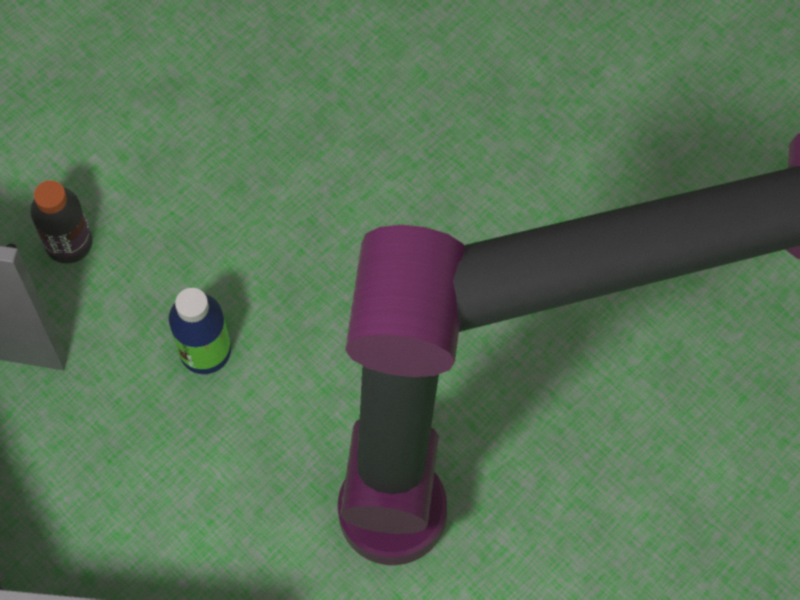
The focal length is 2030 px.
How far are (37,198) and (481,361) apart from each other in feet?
1.527

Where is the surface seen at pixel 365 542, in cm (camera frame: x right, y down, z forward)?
(-3.3, 22.9, 191.9)

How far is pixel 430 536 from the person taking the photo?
1921 millimetres

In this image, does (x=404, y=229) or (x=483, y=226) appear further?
(x=483, y=226)

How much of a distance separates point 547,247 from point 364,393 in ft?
0.726

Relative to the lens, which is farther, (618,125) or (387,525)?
(618,125)

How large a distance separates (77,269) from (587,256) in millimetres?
740

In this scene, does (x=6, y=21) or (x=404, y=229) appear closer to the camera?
(x=404, y=229)

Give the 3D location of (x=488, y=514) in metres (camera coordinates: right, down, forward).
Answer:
(0.085, 0.207, 1.963)

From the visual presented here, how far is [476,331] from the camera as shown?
2040mm

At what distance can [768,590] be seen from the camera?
1.928m

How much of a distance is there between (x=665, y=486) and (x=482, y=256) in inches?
22.48

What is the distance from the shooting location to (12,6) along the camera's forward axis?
7.224ft

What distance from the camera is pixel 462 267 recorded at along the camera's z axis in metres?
1.471

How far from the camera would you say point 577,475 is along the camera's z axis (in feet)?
6.487

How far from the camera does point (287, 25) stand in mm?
2185

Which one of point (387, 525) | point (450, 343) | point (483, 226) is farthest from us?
point (483, 226)

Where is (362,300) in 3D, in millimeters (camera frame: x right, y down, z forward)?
(-27, 0, 1456)

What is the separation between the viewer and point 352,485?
5.996 feet

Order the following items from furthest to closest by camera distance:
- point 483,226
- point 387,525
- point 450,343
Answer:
point 483,226 → point 387,525 → point 450,343

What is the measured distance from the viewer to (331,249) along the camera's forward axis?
2079 mm

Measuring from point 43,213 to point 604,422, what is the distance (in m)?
0.588

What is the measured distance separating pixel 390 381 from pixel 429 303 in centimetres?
12.7
